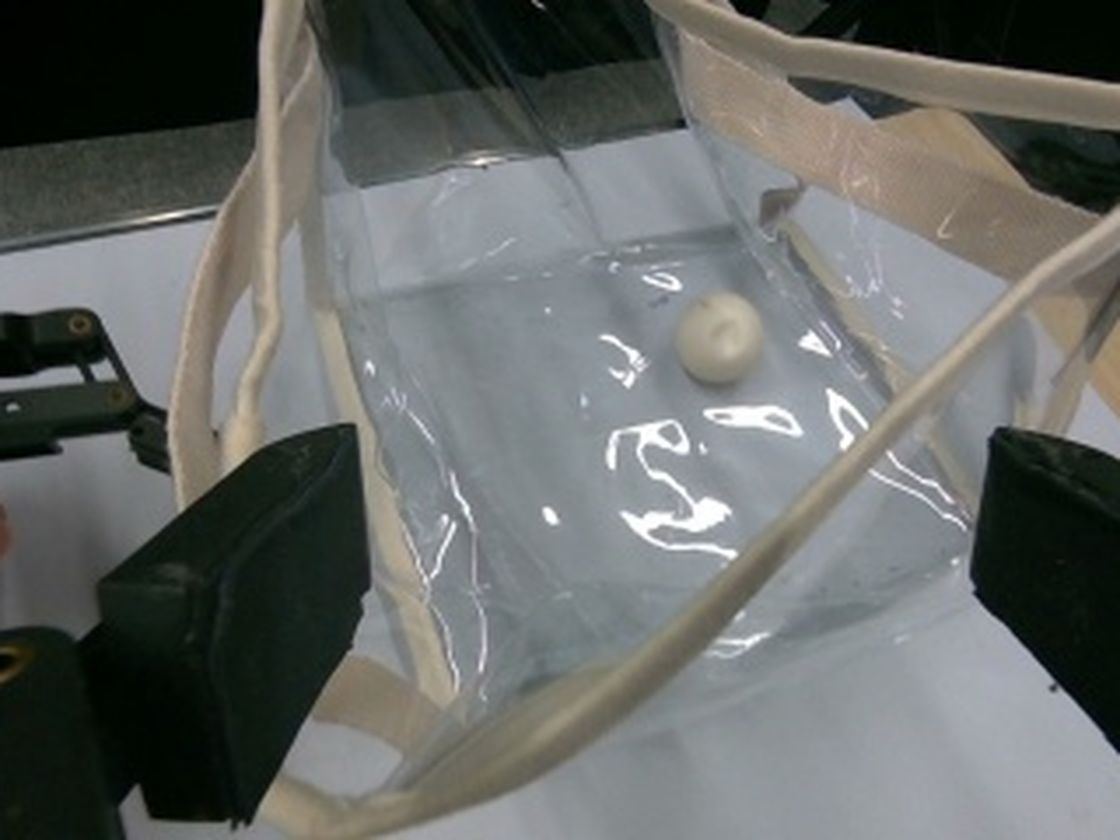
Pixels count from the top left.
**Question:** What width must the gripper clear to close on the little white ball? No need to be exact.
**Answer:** ~40mm

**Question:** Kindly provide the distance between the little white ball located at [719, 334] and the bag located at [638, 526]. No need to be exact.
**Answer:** ~104mm

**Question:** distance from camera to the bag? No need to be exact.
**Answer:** ~311mm

